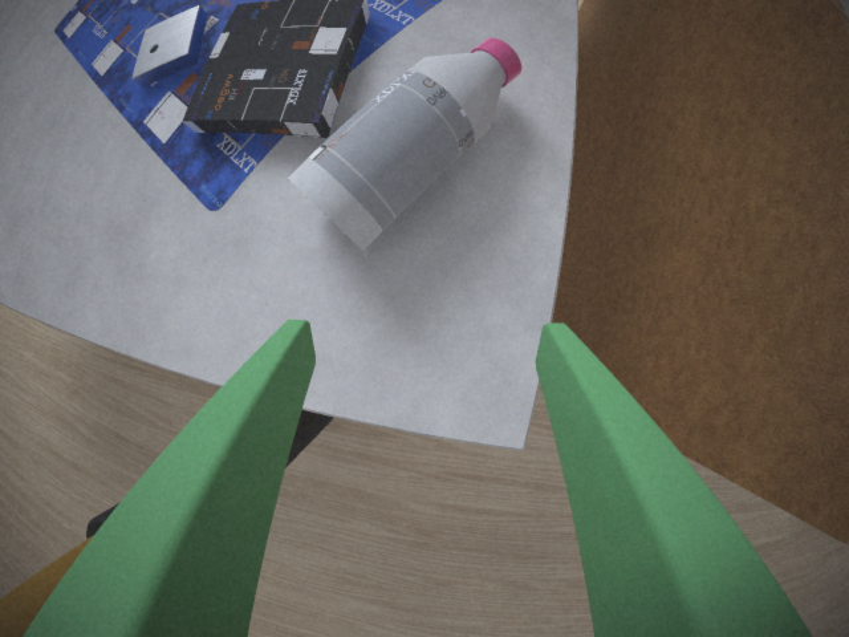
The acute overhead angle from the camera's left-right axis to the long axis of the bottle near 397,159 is 46°.
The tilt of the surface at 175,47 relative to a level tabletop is 0°.
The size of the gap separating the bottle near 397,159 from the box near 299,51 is 0.020 m.
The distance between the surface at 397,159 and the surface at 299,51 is 0.127 m.
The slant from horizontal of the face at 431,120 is 26°.
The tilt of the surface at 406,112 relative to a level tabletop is 3°.
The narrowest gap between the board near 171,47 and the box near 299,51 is 0.030 m.
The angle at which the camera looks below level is 89°.
